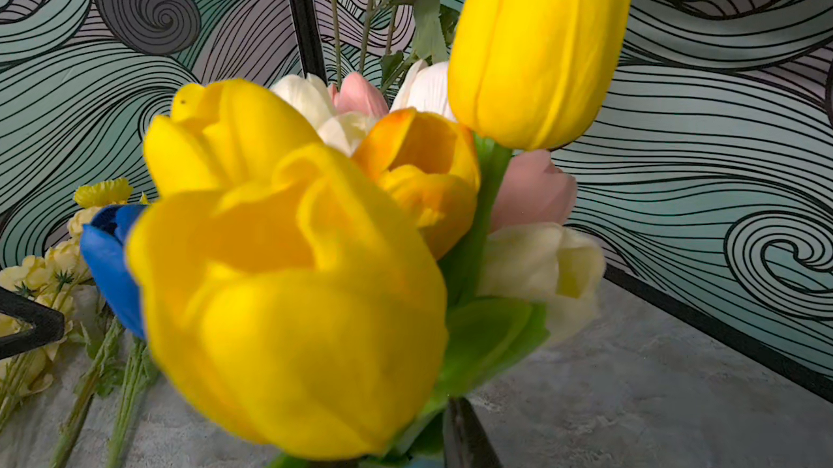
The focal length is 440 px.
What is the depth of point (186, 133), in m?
0.08
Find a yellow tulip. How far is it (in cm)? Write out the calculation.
Position in the image: (541, 27)
Edges: (464, 7), (620, 47)
Size in pixels = √((620 - 464)² + (47 - 7)²) = 161 px
Actual size ≈ 3.2 cm
Depth = focal length · actual size / size in pixels = 440 · 3.2 / 161 = 8.7 cm
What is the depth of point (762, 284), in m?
0.43
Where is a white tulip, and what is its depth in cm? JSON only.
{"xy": [541, 261], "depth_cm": 10.5}
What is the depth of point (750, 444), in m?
0.36
